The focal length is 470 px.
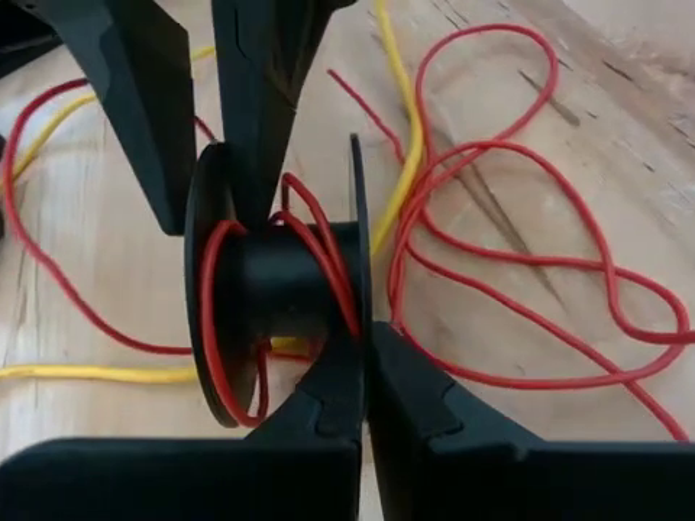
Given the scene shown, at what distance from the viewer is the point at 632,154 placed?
149mm

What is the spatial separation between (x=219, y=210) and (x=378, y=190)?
0.08 m

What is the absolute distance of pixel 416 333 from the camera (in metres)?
0.14

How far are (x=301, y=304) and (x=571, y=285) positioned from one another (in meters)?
0.08

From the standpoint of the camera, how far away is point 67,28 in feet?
0.36

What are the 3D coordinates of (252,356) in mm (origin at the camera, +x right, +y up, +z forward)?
(-23, -23, 112)

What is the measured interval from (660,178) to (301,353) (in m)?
0.12

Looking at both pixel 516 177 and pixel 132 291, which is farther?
pixel 132 291

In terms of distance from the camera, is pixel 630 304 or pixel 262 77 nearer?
pixel 262 77

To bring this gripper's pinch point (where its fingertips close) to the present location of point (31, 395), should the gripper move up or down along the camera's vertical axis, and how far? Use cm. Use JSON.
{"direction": "down", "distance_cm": 3.2}

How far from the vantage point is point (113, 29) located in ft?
0.36

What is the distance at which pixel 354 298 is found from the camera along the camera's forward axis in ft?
0.33

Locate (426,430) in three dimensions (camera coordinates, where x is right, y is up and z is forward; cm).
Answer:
(1.0, -2.2, 6.1)

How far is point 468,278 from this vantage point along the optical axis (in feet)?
0.46

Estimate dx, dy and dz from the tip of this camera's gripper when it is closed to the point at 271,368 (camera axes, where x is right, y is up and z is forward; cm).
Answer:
(-2.8, -1.4, 3.7)

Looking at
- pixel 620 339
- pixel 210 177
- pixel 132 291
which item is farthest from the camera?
pixel 132 291

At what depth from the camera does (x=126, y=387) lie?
161 millimetres

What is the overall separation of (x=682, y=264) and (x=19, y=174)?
31.2cm

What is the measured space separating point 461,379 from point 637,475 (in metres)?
0.10

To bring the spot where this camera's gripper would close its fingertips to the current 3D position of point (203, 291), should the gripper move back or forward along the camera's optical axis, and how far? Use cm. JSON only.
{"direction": "back", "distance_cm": 1.9}

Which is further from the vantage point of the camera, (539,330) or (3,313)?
(3,313)

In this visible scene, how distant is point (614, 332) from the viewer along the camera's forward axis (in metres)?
0.12

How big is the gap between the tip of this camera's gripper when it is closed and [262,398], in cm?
3.2

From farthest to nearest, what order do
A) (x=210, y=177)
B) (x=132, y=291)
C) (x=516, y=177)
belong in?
(x=132, y=291)
(x=516, y=177)
(x=210, y=177)

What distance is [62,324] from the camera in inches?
7.34

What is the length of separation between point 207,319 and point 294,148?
12.3 centimetres

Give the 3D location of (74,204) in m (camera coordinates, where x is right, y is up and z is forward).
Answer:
(-0.137, 0.028, 0.228)
